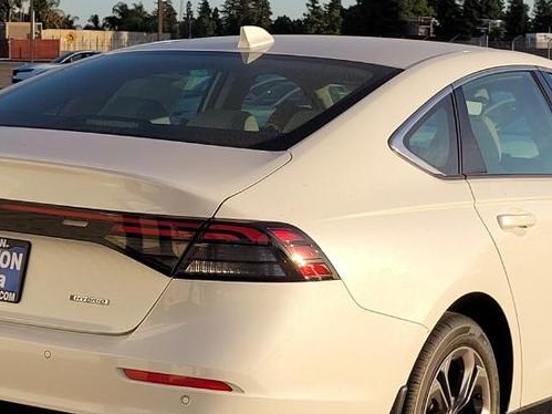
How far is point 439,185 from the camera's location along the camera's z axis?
428 centimetres

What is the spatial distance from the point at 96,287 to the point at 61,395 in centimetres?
33

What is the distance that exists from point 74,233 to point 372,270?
0.88 metres

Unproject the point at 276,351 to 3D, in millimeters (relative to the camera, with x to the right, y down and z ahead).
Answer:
(0, 403, 3567)

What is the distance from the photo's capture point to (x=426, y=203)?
417 centimetres

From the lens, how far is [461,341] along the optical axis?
13.9 feet

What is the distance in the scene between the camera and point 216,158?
3.85 m

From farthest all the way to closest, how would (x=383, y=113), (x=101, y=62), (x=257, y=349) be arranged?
(x=101, y=62), (x=383, y=113), (x=257, y=349)

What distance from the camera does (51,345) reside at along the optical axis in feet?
12.1

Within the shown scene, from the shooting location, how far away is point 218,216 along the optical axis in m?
3.59

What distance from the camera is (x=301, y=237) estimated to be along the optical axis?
3652mm

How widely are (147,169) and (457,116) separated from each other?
135cm

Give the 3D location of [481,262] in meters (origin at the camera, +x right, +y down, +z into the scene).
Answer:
(0.69, 0.19, 4.28)

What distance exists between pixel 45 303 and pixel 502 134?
194cm

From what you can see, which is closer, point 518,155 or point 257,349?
point 257,349

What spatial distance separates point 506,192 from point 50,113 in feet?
5.34

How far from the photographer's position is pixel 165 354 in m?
3.56

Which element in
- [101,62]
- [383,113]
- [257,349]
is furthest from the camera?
[101,62]

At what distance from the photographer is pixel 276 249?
11.8ft

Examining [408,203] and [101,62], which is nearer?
[408,203]

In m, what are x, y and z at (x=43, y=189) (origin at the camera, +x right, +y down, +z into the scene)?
(-0.68, -0.05, 3.75)

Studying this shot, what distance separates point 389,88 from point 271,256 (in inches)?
41.3
